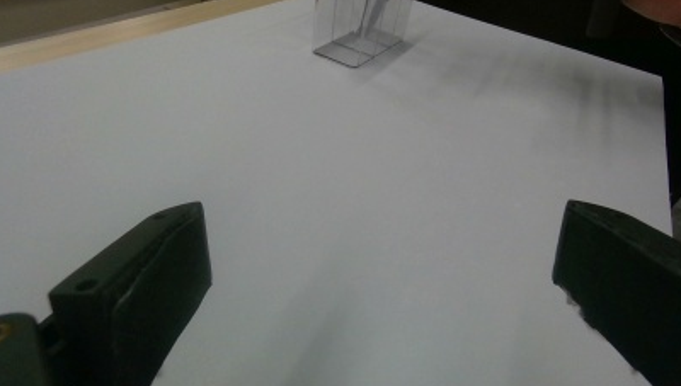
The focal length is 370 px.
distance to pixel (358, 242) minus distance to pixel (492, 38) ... -30.0 cm.
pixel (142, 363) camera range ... 6.7 cm.
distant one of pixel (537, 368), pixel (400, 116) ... Pixel (400, 116).
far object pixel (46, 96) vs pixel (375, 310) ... Pixel (46, 96).
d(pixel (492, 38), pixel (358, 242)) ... 44.3 cm.
